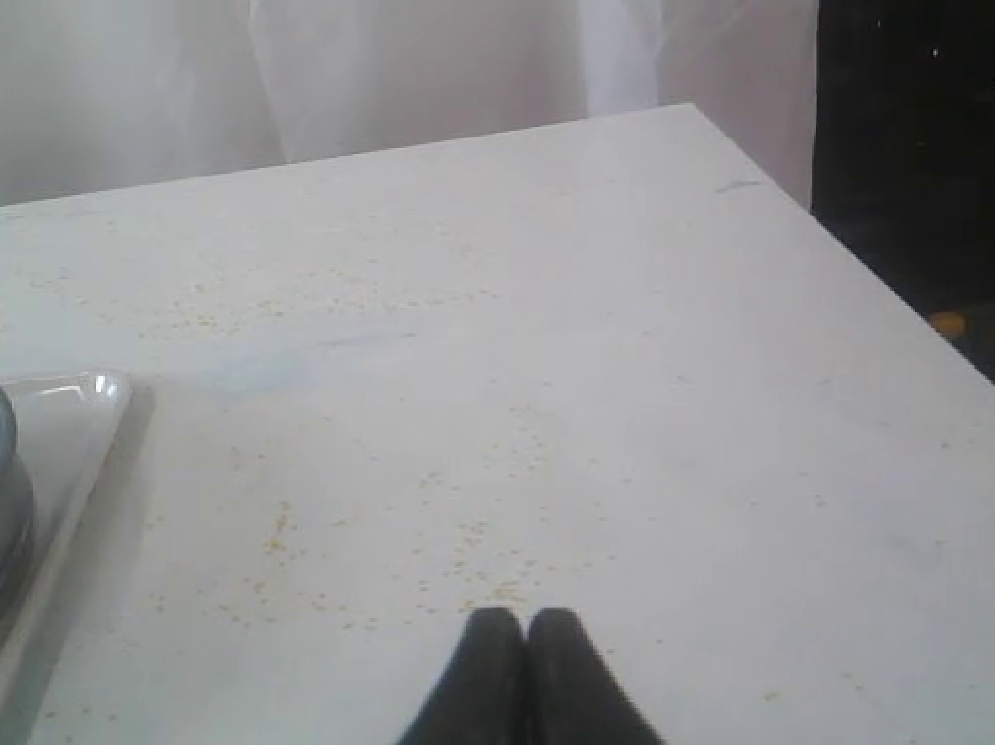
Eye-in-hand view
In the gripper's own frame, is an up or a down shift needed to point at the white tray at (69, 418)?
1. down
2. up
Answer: 1. down
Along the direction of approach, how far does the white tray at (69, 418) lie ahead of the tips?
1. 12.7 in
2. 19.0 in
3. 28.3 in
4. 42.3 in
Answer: 1. 12.7 in
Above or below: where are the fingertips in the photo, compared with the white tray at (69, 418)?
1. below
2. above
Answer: 1. below
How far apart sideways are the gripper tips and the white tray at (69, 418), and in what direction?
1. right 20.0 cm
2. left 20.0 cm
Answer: 2. left 20.0 cm
